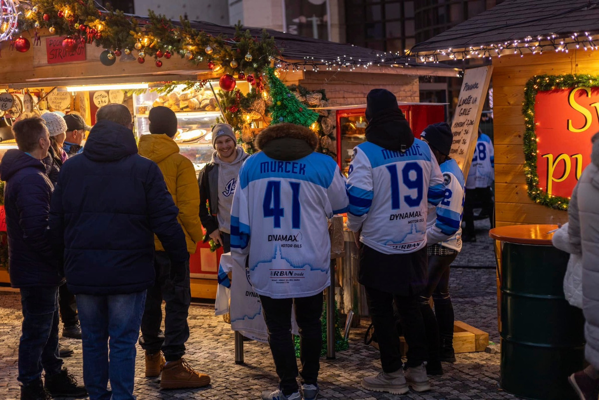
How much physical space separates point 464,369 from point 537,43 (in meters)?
2.58

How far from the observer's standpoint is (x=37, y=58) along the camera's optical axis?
8938mm

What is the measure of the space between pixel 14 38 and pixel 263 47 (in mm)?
3686

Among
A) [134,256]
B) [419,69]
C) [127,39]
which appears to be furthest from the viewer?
[419,69]

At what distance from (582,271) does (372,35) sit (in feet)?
58.2

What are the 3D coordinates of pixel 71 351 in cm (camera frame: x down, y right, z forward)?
(129, -194, 591)

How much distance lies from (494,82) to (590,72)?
2.65 feet

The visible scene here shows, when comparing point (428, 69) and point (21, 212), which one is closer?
point (21, 212)

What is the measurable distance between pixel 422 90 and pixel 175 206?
51.4ft

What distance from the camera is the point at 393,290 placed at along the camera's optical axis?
15.1ft

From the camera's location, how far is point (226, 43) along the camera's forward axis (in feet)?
23.0

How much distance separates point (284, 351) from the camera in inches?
174

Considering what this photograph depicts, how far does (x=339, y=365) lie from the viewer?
5484mm

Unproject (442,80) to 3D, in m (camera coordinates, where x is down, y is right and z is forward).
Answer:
(-3.42, 4.09, 19.95)

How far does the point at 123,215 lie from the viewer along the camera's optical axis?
12.6 ft

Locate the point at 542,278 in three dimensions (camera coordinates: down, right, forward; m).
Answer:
(0.50, 1.55, 4.44)

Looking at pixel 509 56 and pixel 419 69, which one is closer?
pixel 509 56

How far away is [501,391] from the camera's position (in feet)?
15.6

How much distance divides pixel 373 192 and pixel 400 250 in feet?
1.39

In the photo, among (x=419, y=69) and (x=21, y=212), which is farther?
(x=419, y=69)

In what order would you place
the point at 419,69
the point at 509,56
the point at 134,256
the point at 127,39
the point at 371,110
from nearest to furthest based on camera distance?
1. the point at 134,256
2. the point at 371,110
3. the point at 509,56
4. the point at 127,39
5. the point at 419,69

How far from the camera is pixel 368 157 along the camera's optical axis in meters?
4.61

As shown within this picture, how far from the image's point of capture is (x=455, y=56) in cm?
593
